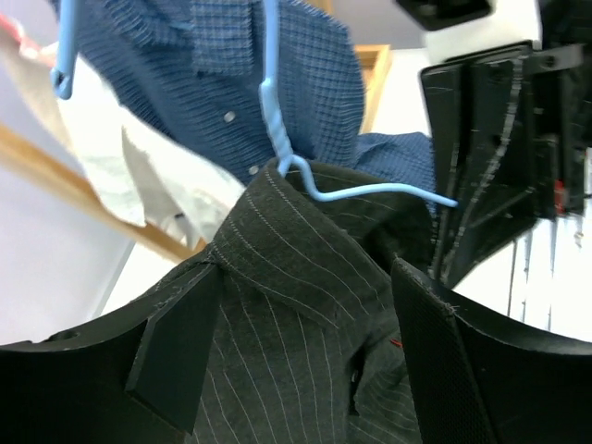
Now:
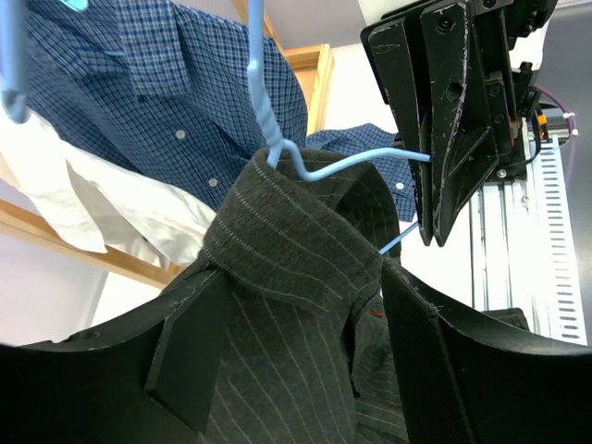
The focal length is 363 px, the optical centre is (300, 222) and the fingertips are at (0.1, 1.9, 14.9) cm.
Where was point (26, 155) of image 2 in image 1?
[83, 116]
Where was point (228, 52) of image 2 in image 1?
[296, 38]
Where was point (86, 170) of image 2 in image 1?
[139, 140]
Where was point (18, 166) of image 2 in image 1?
[75, 125]
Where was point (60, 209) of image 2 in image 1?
[107, 176]
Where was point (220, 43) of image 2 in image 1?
[291, 28]
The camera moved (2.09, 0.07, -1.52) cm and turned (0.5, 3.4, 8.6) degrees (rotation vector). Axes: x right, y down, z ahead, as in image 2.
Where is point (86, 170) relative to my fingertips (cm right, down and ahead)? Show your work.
In image 1: (139, 140)
Lens distortion: small, but there's too little parallax to triangulate reliably
Depth by eye ≈ 26.3 cm
Right of the camera ≈ -15.7 cm
Down from the camera ≈ -3.8 cm
Offset = (right, down, depth) − fingertips = (-15.7, -3.8, 26.3) − (0.1, 1.9, 14.9) = (-15.8, -5.7, 11.4) cm
Would the fingertips close on that exact spot? no
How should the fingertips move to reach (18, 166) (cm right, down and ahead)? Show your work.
In image 1: (75, 125)
Lens distortion: small
Corrected for the turn = (75, 125) rotated by (-0.5, -3.4, -8.6) degrees = (32, 162)
Shift in x = 32 − 18 = 14 px
Pixels from centre = 32 − 300 = -268 px
Depth = (focal length × move right − pixels from centre × move ahead) / shift = (363 × 2.09 − (-268) × (-1.52)) / 14 = (758.67 − 407.36) / 14 = 351.31 / 14 = 25.1 cm
Right of the camera ≈ -19.8 cm
Down from the camera ≈ -4.0 cm
Offset = (right, down, depth) − fingertips = (-19.8, -4.0, 25.1) − (0.1, 1.9, 14.9) = (-19.9, -5.9, 10.2) cm
Would the fingertips close on that exact spot? no
